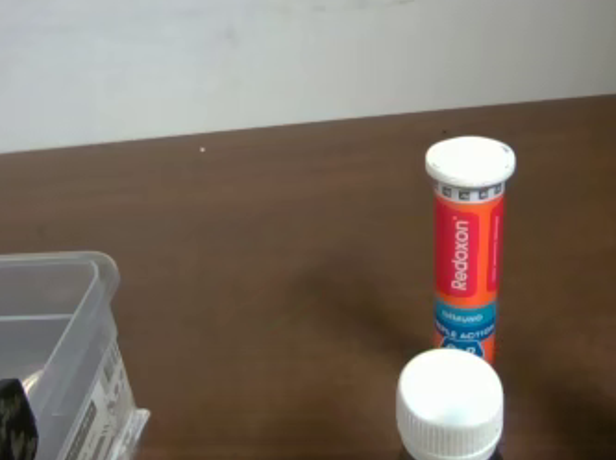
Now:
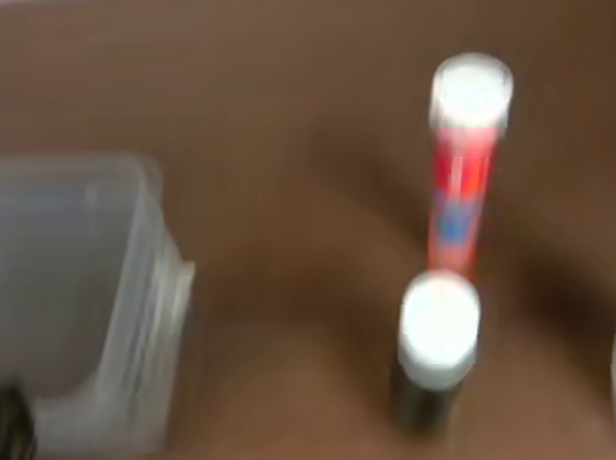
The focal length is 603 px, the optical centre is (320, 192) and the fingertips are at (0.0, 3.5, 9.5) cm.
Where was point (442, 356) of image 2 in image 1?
[458, 420]
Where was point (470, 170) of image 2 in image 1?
[478, 235]
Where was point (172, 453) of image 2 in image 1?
out of view
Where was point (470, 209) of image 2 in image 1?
[483, 283]
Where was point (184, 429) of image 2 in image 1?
out of view
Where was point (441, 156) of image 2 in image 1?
[441, 221]
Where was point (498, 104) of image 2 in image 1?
[502, 169]
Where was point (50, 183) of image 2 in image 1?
out of view
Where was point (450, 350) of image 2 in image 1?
[468, 413]
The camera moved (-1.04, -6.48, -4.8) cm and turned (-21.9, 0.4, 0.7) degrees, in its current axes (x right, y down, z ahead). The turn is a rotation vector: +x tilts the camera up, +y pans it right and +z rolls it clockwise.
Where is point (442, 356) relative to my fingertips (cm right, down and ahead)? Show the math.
Same point in image 1: (458, 420)
Lens distortion: small
Without the rotation = (458, 420) rotated by (21.9, -0.4, -0.7) degrees = (446, 178)
Parallax in y = 178 - 356 = -178 px
Pixels from centre = 178 - 192 = -14 px
Depth = (focal length × move down - pixels from centre × move ahead) / parallax = (603 × (-6.48) - (-14) × (-4.8)) / (-178) = (-3907.44 - 67.2) / (-178) = -3974.64 / (-178) = 22.3 cm
Right of the camera = (x - centre x) × depth / focal length = (442 - 320) × 22.3 / 603 = 4.5 cm
Down from the camera = (y - centre y) × depth / focal length = (356 - 192) × 22.3 / 603 = 6.1 cm
From the fingertips = (right, down, depth) - fingertips = (4.5, 6.1, 22.3) - (0.0, 3.5, 9.5) = (4.5, 2.6, 12.8) cm
Would closing now pinch that exact spot? no
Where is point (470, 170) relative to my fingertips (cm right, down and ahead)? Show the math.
Same point in image 1: (478, 235)
Lens distortion: small
Without the rotation = (478, 235) rotated by (21.9, -0.4, -0.7) degrees = (480, -4)
Parallax in y = -4 - 170 = -174 px
Pixels from centre = -4 - 192 = -196 px
Depth = (focal length × move down - pixels from centre × move ahead) / parallax = (603 × (-6.48) - (-196) × (-4.8)) / (-174) = (-3907.44 - 940.8) / (-174) = -4848.24 / (-174) = 27.9 cm
Right of the camera = (x - centre x) × depth / focal length = (470 - 320) × 27.9 / 603 = 6.9 cm
Down from the camera = (y - centre y) × depth / focal length = (170 - 192) × 27.9 / 603 = -1.0 cm
From the fingertips = (right, down, depth) - fingertips = (6.9, -1.0, 27.9) - (0.0, 3.5, 9.5) = (6.9, -4.5, 18.4) cm
Would closing now pinch that exact spot? no
